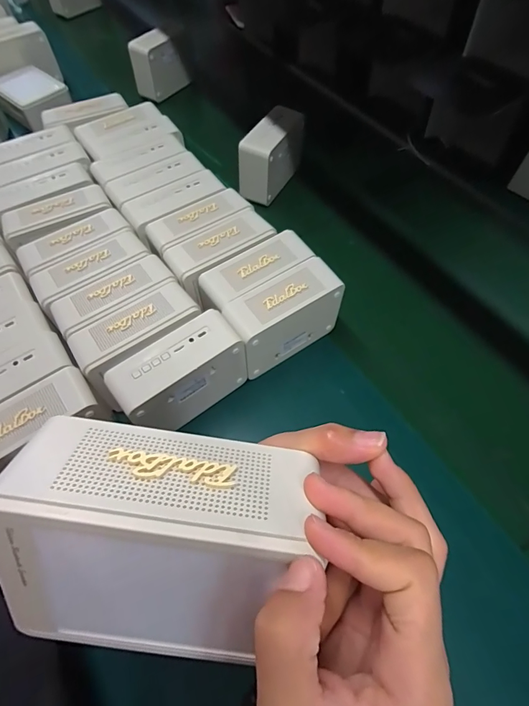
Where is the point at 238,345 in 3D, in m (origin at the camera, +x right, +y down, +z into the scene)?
(-0.028, -0.008, 0.422)

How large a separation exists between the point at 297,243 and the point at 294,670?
43.4cm

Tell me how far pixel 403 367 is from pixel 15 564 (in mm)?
462

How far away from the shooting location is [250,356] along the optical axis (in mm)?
449

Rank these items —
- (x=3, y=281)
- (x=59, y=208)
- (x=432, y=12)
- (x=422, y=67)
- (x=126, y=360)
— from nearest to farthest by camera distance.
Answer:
(x=126, y=360), (x=3, y=281), (x=59, y=208), (x=432, y=12), (x=422, y=67)

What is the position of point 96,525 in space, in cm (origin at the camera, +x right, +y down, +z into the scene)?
(-6.3, 6.5, 15.1)

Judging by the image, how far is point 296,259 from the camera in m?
0.473

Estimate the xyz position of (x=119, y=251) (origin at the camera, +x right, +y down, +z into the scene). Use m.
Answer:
(-0.177, -0.124, 0.486)

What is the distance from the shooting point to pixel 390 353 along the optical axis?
535 mm

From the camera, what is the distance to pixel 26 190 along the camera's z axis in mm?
547

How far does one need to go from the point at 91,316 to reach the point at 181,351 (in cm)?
11.3

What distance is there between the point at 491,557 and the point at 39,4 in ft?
6.016

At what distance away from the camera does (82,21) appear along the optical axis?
1.067 metres

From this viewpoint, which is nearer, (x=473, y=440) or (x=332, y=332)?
(x=473, y=440)

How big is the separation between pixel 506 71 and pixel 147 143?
54.2 centimetres

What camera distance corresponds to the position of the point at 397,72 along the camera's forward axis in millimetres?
705

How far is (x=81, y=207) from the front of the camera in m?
0.528

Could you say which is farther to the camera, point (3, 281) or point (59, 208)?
point (59, 208)

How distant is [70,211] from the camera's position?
1.720ft

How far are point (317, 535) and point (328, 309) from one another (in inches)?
13.93

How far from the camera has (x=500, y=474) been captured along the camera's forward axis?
17.74 inches

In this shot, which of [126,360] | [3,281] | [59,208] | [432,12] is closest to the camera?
[126,360]

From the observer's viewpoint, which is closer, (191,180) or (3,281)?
(3,281)
